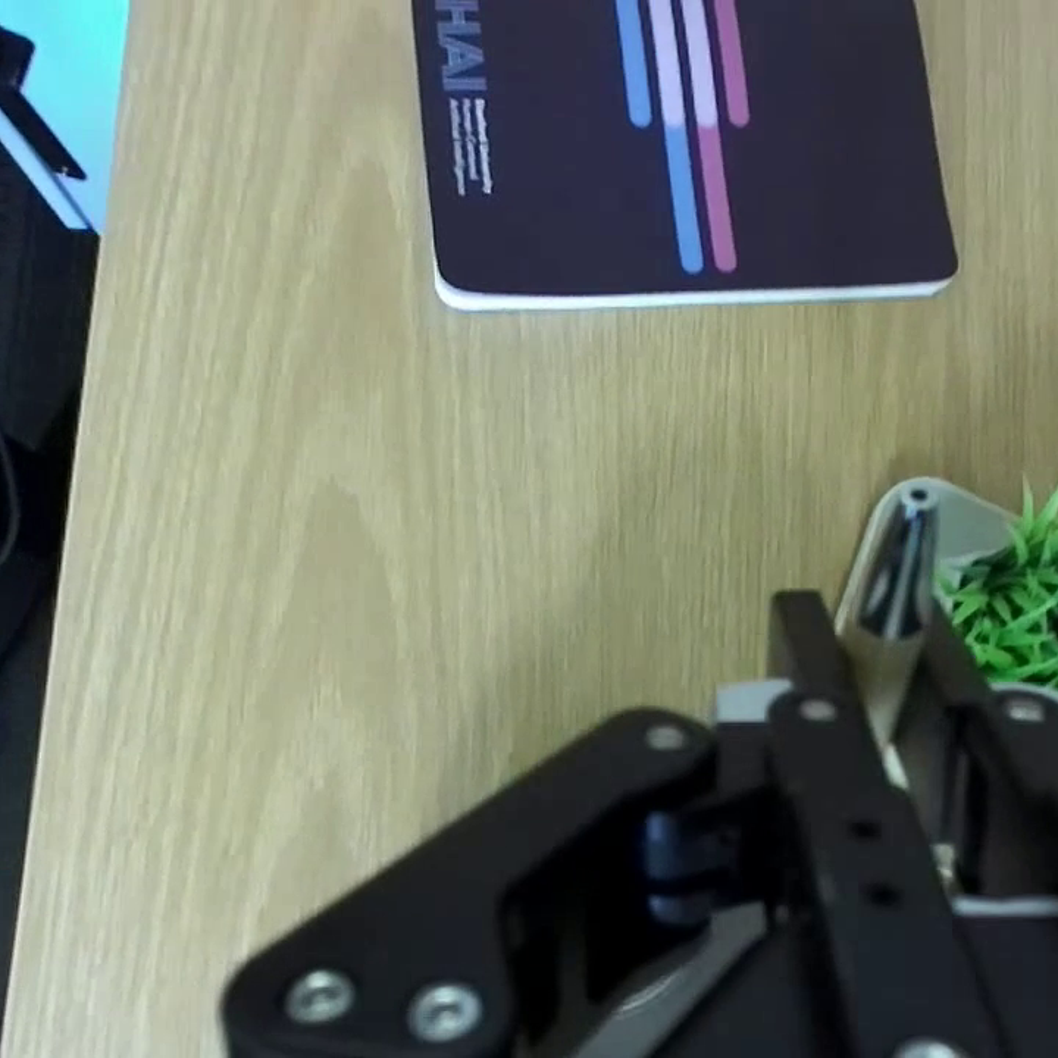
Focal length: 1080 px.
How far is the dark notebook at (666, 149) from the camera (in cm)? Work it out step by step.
True span ~ 20.1 cm
Edges: (426, 154), (934, 145)
Apparent span = sqrt((934 - 426)**2 + (154 - 145)**2) = 508 px
Distance = focal length * true span / apparent span = 1080 * 20.1 / 508 = 42.7 cm
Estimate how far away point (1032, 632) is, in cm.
34.0
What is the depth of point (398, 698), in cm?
36.8
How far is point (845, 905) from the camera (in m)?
0.087
